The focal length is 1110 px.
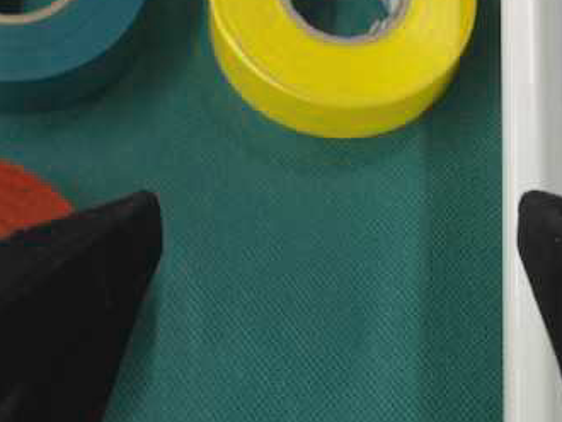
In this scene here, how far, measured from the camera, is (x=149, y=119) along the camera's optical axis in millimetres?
304

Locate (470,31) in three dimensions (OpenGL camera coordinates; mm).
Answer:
(56, 53, -321)

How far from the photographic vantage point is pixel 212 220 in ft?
0.962

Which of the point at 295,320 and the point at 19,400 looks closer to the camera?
the point at 19,400

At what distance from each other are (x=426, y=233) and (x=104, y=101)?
9.5 cm

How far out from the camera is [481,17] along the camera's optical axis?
323 mm

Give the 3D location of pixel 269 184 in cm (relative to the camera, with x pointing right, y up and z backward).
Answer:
(-0.3, 0.7, -29.8)

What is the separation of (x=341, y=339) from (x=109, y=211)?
0.150 m

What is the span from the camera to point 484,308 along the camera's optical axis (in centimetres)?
28.7

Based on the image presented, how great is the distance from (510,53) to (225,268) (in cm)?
9.1

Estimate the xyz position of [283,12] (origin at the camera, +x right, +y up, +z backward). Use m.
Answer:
(0.001, 0.053, -0.297)

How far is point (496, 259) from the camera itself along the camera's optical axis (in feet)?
0.960

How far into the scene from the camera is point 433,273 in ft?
0.953

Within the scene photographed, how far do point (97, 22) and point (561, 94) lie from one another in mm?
130

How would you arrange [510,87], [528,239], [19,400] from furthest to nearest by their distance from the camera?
[510,87], [528,239], [19,400]

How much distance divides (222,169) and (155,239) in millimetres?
142

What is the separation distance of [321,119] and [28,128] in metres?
0.079

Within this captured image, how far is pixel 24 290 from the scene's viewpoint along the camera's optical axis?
0.110 m

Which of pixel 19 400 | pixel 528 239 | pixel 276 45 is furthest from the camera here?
pixel 276 45

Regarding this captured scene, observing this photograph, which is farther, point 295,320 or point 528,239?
point 295,320

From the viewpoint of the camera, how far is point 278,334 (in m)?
0.282

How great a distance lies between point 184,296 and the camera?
0.934ft
